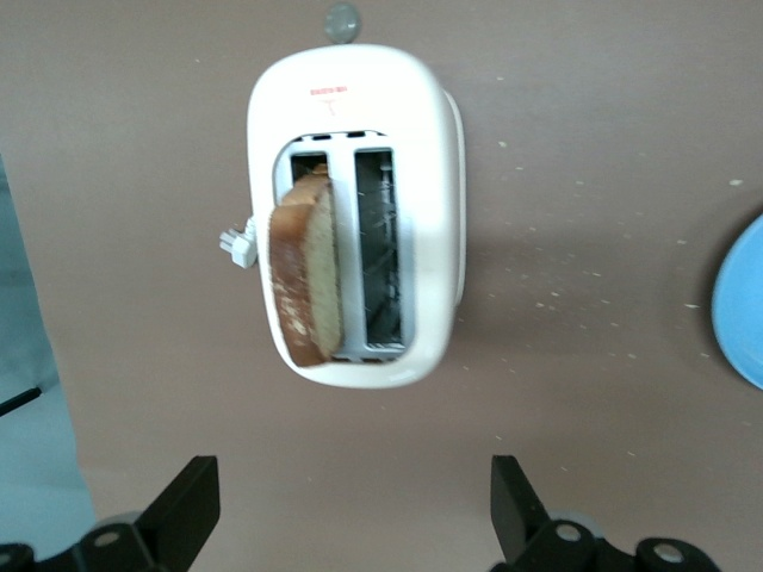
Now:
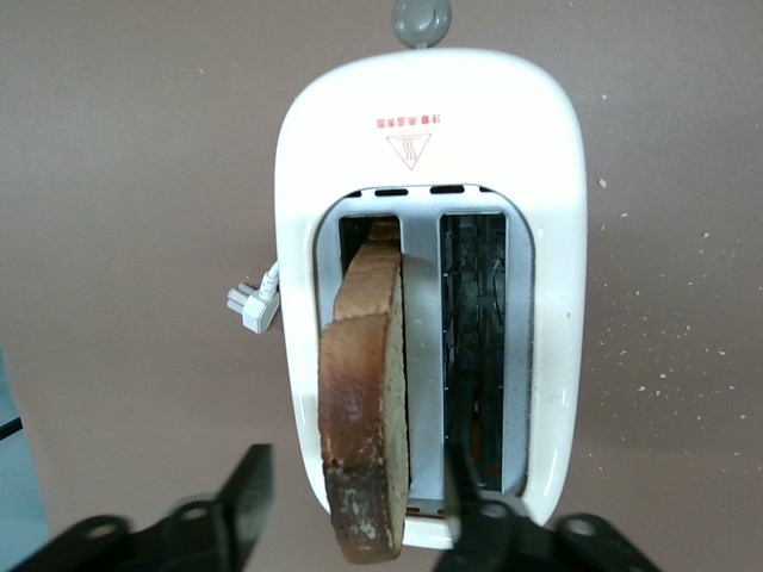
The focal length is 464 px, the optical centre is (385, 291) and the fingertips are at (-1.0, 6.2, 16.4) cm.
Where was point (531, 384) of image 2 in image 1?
[415, 263]
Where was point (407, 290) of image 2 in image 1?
[335, 203]
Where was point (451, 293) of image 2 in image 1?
[365, 209]
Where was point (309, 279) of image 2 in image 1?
[271, 196]
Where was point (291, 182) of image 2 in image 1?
[258, 131]
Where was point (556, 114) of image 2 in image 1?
[419, 84]
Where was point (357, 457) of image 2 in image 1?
[290, 277]
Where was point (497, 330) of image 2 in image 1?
[395, 234]
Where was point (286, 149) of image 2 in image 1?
[254, 110]
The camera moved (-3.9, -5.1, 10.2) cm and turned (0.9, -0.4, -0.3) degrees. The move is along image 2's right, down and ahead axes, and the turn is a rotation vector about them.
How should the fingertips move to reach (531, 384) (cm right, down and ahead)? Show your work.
Match in image 1: (415, 263)
Lens distortion: small
Without the rotation = (415, 263) rotated by (-0.9, 0.4, 0.3) degrees = (418, 270)
Parallax in y = 270 - 384 = -114 px
Pixels from centre = 270 - 291 = -21 px
Depth = (focal length * move down - pixels from centre * move ahead) / parallax = (464 * (-5.1) - (-21) * 10.2) / (-114) = (-2366.4 - (-214.2)) / (-114) = -2152.2 / (-114) = 18.9 cm
Right of the camera = (x - centre x) * depth / focal length = (531 - 385) * 18.9 / 464 = 5.9 cm
Down from the camera = (y - centre y) * depth / focal length = (384 - 291) * 18.9 / 464 = 3.8 cm
From the fingertips = (right, down, depth) - fingertips = (5.9, 3.8, 18.9) - (-1.0, 6.2, 16.4) = (6.9, -2.4, 2.5) cm
If I closed now, would that point be between the fingertips? no
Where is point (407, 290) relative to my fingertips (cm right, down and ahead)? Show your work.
Match in image 1: (335, 203)
Lens distortion: small
Without the rotation = (335, 203) rotated by (-0.9, 0.4, 0.3) degrees = (339, 210)
Parallax in y = 210 - 290 = -80 px
Pixels from centre = 210 - 291 = -81 px
Depth = (focal length * move down - pixels from centre * move ahead) / parallax = (464 * (-5.1) - (-81) * 10.2) / (-80) = (-2366.4 - (-826.2)) / (-80) = -1540.2 / (-80) = 19.3 cm
Right of the camera = (x - centre x) * depth / focal length = (407 - 385) * 19.3 / 464 = 0.9 cm
Down from the camera = (y - centre y) * depth / focal length = (290 - 291) * 19.3 / 464 = 0.0 cm
From the fingertips = (right, down, depth) - fingertips = (0.9, 0.0, 19.3) - (-1.0, 6.2, 16.4) = (1.9, -6.2, 2.9) cm
If I closed now, would that point be between the fingertips? no
